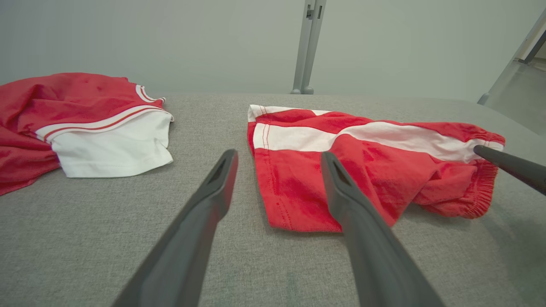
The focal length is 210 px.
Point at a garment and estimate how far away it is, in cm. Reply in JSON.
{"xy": [410, 161], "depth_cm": 19.5}
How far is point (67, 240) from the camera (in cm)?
16.5
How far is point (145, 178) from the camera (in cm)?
21.7
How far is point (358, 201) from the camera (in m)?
0.07
